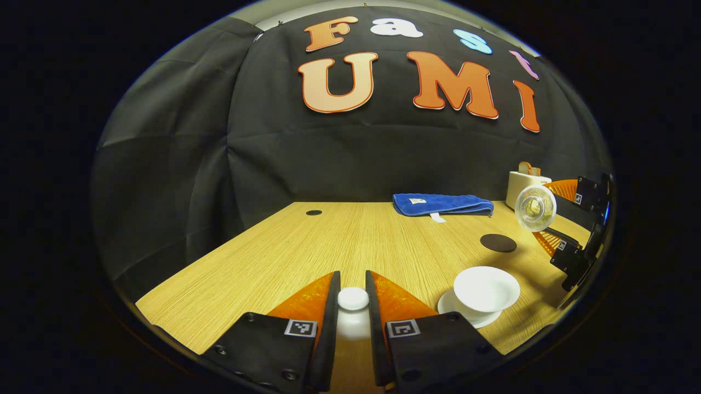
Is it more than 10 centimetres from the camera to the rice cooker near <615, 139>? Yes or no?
Rice cooker not found.
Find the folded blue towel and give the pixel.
<442, 204>
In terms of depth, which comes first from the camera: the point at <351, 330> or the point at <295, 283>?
point at <351, 330>
